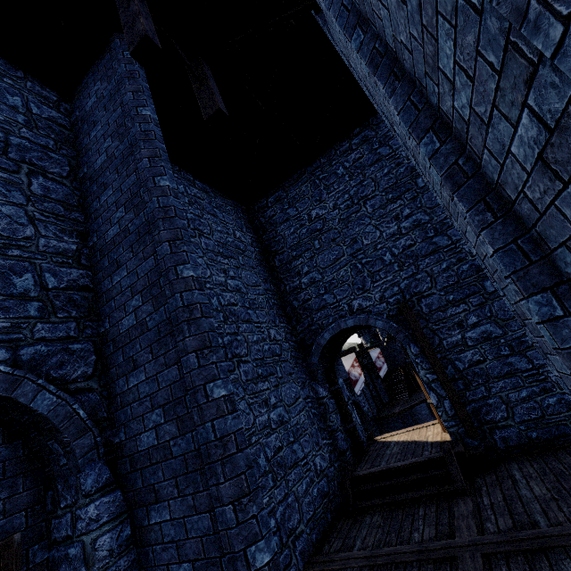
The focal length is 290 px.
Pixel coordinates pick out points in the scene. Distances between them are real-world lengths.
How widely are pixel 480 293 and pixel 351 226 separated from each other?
13.2 ft

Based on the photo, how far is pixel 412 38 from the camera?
6.50 feet

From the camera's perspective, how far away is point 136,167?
433 centimetres

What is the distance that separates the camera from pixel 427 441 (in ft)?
25.2

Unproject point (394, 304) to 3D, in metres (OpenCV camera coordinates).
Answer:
(3.12, 0.55, 8.16)

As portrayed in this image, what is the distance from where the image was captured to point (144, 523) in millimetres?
3195

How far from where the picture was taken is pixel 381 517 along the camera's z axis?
5.96 meters

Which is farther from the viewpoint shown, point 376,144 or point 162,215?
point 376,144

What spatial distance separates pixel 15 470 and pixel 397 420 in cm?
2994

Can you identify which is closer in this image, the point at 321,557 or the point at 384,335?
the point at 321,557

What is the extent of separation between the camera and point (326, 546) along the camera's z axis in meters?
5.68

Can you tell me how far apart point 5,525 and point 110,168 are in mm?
4785

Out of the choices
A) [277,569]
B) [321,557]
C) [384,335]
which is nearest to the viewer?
[277,569]

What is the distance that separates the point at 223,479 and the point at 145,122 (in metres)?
5.05

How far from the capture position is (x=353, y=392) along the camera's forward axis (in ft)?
89.1

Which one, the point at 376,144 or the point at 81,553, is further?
the point at 376,144

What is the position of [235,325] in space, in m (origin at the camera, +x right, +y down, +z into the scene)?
(-1.22, 0.98, 7.02)

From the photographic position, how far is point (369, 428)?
2609 centimetres

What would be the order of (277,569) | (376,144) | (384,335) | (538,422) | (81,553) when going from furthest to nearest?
(384,335) → (376,144) → (538,422) → (81,553) → (277,569)

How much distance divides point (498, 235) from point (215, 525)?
3.54m

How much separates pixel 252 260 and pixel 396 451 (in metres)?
6.99

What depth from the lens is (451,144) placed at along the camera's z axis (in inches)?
87.4

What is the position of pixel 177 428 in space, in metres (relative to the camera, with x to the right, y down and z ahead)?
(-1.19, 1.59, 3.16)
